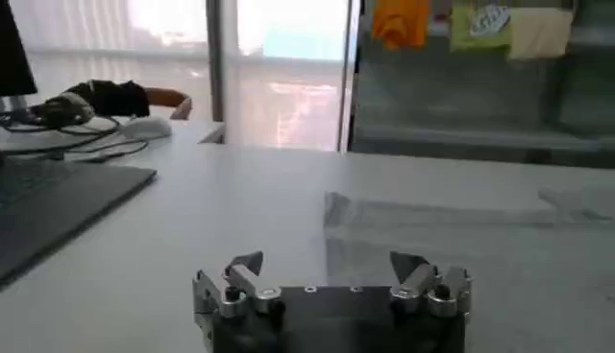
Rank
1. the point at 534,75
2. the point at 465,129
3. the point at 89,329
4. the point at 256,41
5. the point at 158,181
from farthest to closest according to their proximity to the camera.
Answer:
the point at 256,41, the point at 534,75, the point at 465,129, the point at 158,181, the point at 89,329

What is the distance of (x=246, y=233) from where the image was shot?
35.6cm

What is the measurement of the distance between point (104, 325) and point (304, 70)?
1.61 metres

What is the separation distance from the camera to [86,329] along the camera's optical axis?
0.740 feet

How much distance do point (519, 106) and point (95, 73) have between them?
2.23 meters

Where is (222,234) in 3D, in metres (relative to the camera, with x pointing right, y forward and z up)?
(-0.096, 0.353, -0.060)

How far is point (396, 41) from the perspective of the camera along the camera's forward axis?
1.06 m

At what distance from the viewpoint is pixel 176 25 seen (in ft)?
5.48

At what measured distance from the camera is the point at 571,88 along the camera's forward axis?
132.7cm

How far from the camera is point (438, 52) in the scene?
1.41 m

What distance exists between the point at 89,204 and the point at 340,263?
0.990 feet

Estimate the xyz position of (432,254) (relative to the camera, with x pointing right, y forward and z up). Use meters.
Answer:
(0.131, 0.334, -0.078)

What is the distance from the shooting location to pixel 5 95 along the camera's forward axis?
1.804ft

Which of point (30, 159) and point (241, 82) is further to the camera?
point (241, 82)

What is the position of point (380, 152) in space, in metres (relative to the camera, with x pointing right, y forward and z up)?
(0.352, 1.563, 0.136)

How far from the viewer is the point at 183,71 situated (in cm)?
175.1

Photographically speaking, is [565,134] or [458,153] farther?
[458,153]

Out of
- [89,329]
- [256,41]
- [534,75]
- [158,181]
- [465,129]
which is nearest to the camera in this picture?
[89,329]

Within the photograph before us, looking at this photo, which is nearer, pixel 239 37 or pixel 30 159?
pixel 30 159

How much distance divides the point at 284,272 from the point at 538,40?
3.974ft

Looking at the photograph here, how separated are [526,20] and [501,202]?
0.90 meters

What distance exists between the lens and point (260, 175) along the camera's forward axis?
52.3 centimetres

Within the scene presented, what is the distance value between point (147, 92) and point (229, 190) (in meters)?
1.48
